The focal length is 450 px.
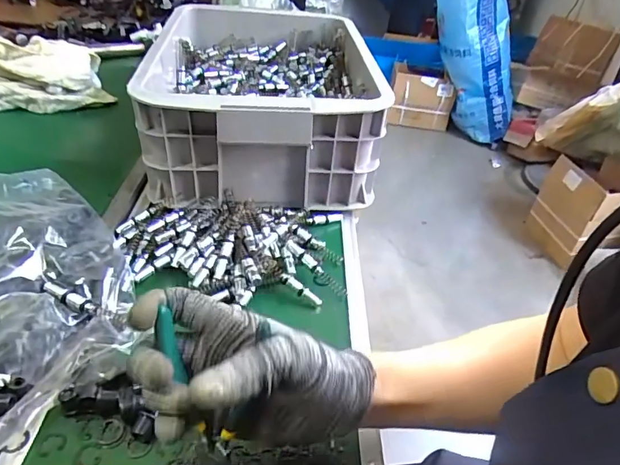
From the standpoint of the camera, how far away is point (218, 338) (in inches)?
10.60

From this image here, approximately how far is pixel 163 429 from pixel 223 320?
0.229 ft

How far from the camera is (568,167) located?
1485 millimetres

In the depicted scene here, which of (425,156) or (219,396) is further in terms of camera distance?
(425,156)

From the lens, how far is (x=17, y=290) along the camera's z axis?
1.203 ft

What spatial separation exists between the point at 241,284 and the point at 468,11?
4.926 feet

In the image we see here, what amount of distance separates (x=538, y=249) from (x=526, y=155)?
50.8 centimetres

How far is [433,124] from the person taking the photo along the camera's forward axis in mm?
2221

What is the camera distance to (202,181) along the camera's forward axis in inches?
21.16

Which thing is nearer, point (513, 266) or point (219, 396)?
point (219, 396)

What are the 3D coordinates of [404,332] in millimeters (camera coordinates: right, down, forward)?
(305, 324, 1451)

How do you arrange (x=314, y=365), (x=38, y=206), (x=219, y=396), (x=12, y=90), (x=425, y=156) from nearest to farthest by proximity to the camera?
1. (x=219, y=396)
2. (x=314, y=365)
3. (x=38, y=206)
4. (x=12, y=90)
5. (x=425, y=156)

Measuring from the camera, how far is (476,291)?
1.596 metres

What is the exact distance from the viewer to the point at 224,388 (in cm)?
22.3

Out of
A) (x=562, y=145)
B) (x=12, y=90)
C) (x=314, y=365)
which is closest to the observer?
(x=314, y=365)

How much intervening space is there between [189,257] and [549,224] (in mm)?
1471

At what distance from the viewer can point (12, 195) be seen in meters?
0.421

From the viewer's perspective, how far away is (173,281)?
0.454 meters

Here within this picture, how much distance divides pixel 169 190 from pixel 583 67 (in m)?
1.780

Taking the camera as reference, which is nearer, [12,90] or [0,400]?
[0,400]

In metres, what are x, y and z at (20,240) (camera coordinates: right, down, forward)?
(-0.250, 0.007, 0.381)

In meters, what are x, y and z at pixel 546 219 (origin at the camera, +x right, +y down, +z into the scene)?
(0.820, -0.043, 1.573)

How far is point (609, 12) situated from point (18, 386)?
165.1 centimetres
